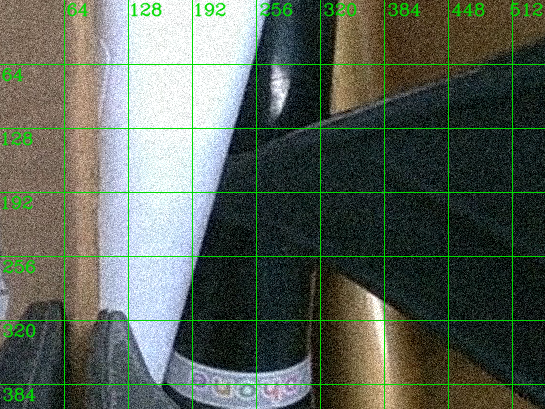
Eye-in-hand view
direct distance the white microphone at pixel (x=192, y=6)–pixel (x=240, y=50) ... 1.6 centimeters
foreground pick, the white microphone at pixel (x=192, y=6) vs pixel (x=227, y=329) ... the white microphone at pixel (x=192, y=6)
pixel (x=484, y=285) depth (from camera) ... 16.7 centimeters
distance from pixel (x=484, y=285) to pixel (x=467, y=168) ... 2.3 centimeters
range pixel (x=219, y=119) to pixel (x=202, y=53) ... 1.6 centimeters
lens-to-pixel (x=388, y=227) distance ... 17.3 centimeters
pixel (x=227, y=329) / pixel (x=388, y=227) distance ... 4.9 centimeters
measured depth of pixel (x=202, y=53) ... 15.5 centimeters
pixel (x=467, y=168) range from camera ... 16.2 centimeters
